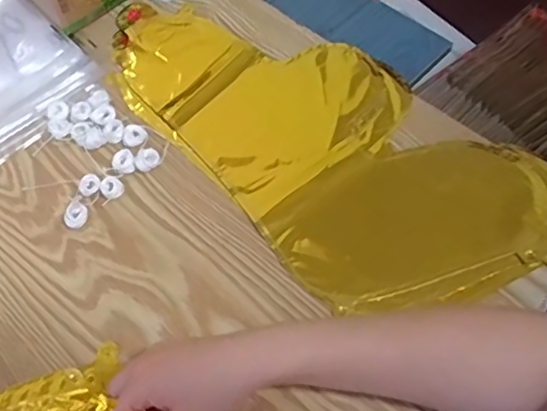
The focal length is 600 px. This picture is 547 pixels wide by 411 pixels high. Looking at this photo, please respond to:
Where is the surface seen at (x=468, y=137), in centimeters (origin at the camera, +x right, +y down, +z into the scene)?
(17.7, -6.2, 56.2)

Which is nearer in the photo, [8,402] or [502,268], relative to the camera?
[8,402]

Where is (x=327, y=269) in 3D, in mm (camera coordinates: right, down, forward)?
(43, 52, 494)

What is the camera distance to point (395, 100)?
0.59 metres

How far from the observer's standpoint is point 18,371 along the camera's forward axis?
45.4cm

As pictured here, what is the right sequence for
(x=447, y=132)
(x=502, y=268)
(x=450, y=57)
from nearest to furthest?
(x=502, y=268)
(x=447, y=132)
(x=450, y=57)

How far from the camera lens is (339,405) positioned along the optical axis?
1.451 ft

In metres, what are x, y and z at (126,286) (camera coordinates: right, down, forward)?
(-0.120, 0.066, 0.489)

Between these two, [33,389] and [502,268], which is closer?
[33,389]

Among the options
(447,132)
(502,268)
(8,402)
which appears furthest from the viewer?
(447,132)

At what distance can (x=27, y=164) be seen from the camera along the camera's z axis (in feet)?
1.80

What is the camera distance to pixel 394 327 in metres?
0.40

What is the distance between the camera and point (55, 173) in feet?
1.79

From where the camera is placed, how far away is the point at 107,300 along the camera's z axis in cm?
48.3

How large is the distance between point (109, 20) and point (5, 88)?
13.4 cm

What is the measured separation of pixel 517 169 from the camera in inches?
21.39

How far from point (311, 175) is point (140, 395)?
0.808ft

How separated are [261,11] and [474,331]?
406 mm

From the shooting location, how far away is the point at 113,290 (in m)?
0.49

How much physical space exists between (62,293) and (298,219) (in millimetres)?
204

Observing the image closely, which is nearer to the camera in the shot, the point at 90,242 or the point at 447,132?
the point at 90,242

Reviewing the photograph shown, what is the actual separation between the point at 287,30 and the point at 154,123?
17.6 centimetres

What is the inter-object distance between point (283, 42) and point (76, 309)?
336 millimetres
